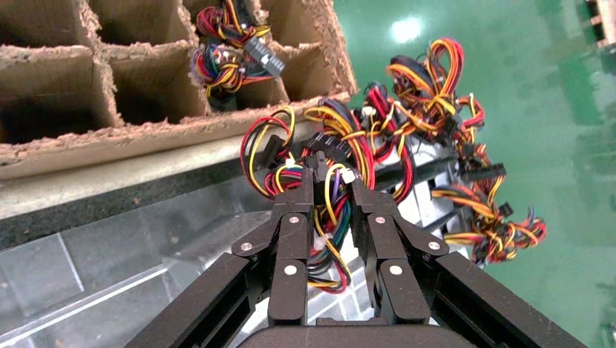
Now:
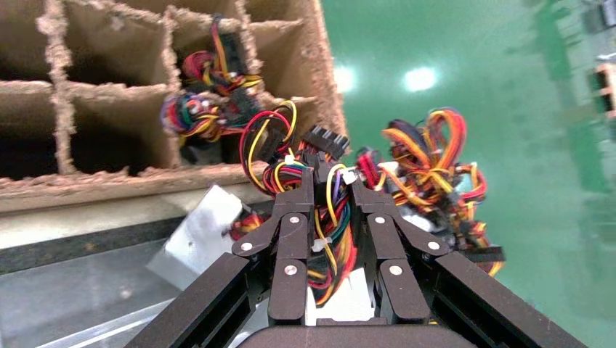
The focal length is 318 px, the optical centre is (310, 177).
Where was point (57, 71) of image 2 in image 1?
[92, 34]
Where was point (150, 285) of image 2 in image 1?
[195, 230]
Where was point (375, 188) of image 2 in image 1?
[387, 118]
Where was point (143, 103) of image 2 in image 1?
[168, 59]
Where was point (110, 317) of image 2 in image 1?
[165, 258]
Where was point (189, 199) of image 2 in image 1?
[221, 145]
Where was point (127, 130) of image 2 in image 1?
[150, 92]
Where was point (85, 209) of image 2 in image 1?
[134, 161]
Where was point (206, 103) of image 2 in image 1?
[226, 53]
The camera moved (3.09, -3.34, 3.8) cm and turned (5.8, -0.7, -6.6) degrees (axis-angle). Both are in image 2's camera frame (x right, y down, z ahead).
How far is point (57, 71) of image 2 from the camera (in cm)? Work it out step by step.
Same point in image 1: (92, 34)
Lens distortion: small
With the camera's turn undone = (92, 34) rotated by (-5.8, 0.7, 6.6) degrees = (122, 50)
Disparity in x = 122 - 57 = 65 px
Pixels from centre = 122 - 310 = -188 px
Depth = (focal length × move right - pixels from centre × move ahead) / disparity = (318 × 3.09 - (-188) × 3.8) / 65 = (982.62 - (-714.4)) / 65 = 1697.02 / 65 = 26.1 cm
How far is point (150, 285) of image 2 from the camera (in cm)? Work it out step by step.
Same point in image 1: (195, 230)
Lens distortion: small
With the camera's turn undone = (195, 230) rotated by (-5.8, 0.7, 6.6) degrees = (190, 250)
Disparity in x = 190 - 150 = 40 px
Pixels from centre = 190 - 310 = -120 px
Depth = (focal length × move right - pixels from centre × move ahead) / disparity = (318 × 3.09 - (-120) × 3.8) / 40 = (982.62 - (-456)) / 40 = 1438.62 / 40 = 36.0 cm
